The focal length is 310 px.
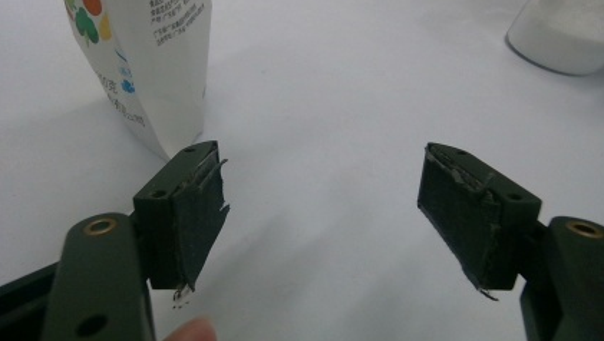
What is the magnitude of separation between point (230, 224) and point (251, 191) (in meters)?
0.019

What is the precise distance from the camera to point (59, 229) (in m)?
0.122

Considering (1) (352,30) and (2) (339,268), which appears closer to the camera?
(2) (339,268)

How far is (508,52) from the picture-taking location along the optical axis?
27.2 centimetres

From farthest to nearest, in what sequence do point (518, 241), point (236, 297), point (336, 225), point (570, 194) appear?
point (570, 194) → point (336, 225) → point (236, 297) → point (518, 241)

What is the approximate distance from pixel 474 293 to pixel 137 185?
0.501 ft

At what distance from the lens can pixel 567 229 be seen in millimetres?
67

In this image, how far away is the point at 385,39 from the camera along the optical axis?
0.258 m

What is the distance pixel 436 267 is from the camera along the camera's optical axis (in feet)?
0.437

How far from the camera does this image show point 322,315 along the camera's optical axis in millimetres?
115

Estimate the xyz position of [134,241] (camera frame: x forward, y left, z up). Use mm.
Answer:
(66, 36, -15)

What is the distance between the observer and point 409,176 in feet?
0.539

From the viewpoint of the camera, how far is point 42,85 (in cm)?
17.2

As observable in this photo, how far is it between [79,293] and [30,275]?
0.068 feet

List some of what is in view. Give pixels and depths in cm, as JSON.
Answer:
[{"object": "carton", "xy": [151, 63], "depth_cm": 11.5}]

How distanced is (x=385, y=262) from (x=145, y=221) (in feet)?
0.318

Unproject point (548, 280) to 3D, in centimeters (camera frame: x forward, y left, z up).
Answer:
(6.3, -5.1, -2.3)

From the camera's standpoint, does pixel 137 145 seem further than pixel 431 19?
No
